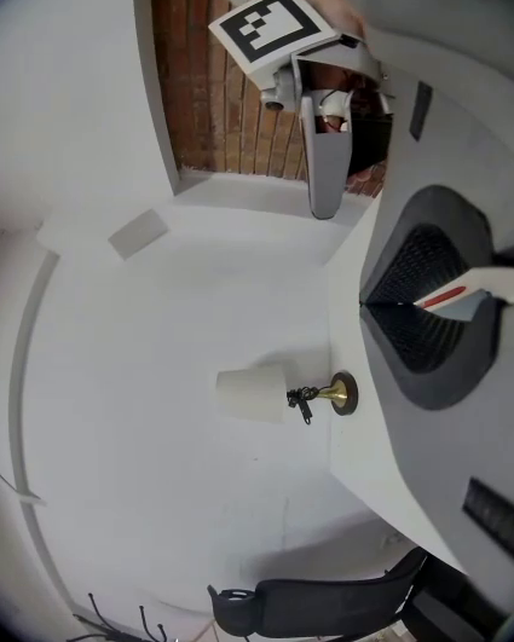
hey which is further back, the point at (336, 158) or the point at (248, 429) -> point at (248, 429)
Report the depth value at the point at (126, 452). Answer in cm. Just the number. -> 51.6
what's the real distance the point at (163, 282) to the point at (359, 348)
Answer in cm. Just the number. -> 74.4
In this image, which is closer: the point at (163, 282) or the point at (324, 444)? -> point at (324, 444)
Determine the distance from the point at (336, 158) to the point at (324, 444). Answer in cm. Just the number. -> 75.9
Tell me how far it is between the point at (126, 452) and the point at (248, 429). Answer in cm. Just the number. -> 46.6
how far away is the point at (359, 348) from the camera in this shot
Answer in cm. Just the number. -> 47.8
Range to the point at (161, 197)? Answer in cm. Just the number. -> 60.5
